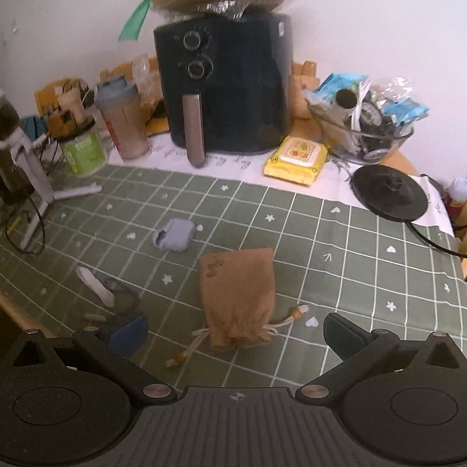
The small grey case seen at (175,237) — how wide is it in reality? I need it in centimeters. 5.7
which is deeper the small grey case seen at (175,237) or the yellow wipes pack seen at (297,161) yellow wipes pack
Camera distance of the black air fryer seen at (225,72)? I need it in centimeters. 38.3
